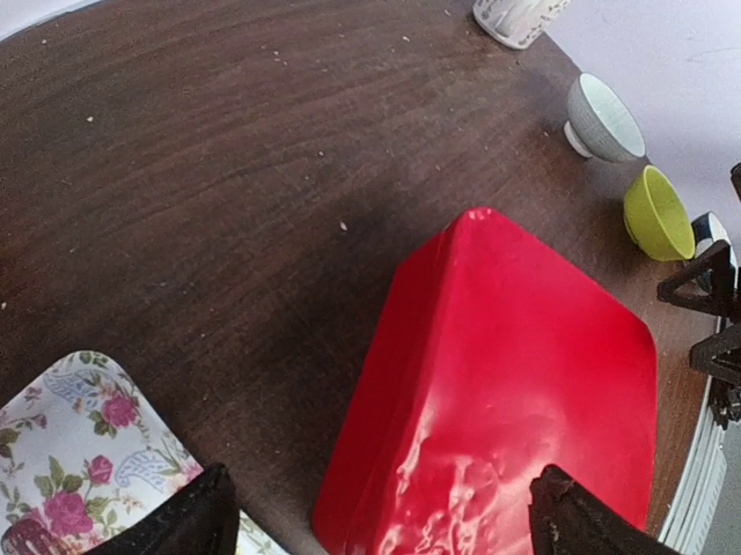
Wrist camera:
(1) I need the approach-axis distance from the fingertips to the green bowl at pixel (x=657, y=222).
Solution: Roughly 10.2 in.
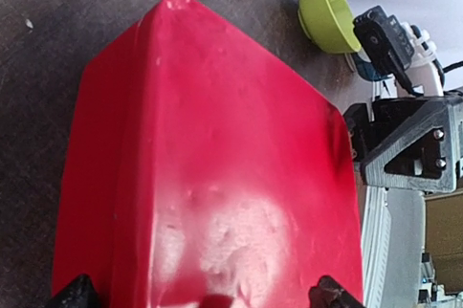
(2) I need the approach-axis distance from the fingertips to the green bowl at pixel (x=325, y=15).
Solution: Roughly 11.8 in.
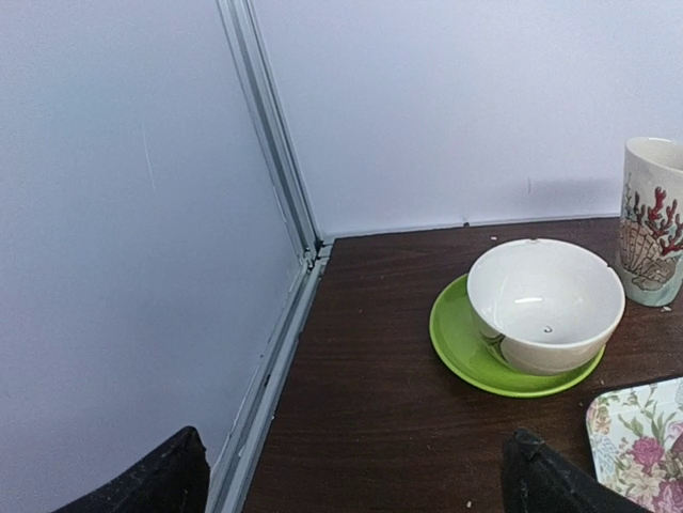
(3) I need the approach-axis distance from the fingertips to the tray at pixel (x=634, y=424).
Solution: Roughly 2.3 in.
